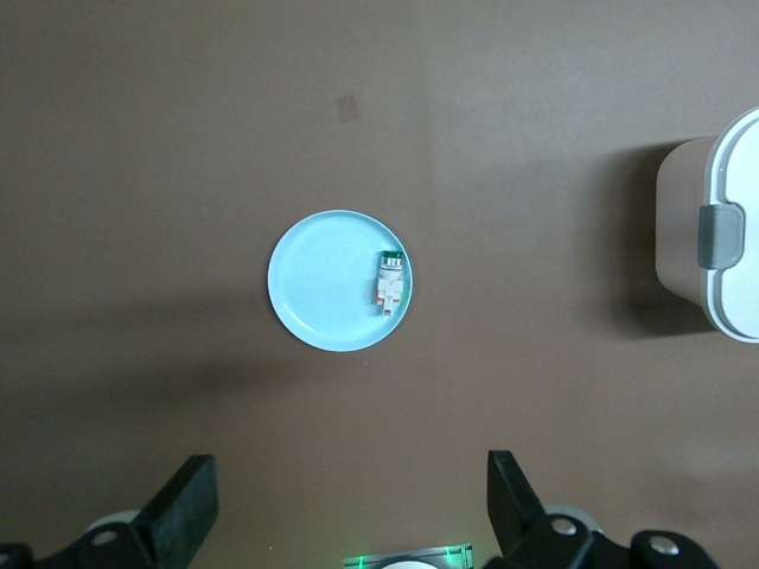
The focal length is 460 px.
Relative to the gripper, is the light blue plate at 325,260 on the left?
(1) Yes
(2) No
(1)
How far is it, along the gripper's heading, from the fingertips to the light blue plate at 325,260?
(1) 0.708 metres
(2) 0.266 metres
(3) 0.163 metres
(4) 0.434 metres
(4)
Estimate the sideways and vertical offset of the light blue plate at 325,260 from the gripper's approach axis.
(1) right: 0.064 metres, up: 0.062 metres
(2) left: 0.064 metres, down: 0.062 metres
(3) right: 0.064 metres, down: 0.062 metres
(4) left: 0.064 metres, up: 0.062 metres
(4)
